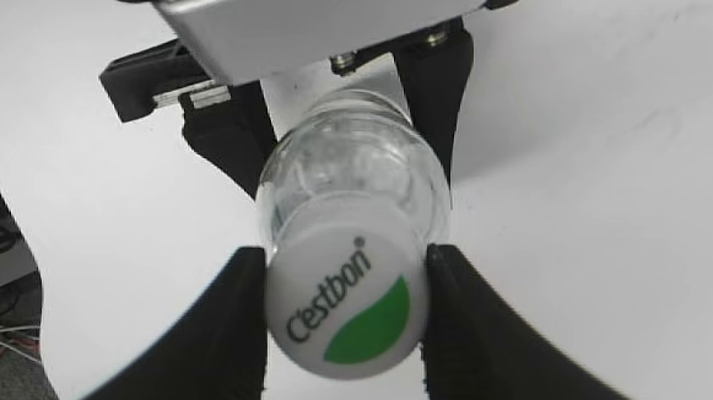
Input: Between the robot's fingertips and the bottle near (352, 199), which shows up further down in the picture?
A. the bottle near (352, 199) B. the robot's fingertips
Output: B.
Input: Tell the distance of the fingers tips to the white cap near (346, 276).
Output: 1.7 centimeters
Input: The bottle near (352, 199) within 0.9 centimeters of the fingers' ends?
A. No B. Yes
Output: A.
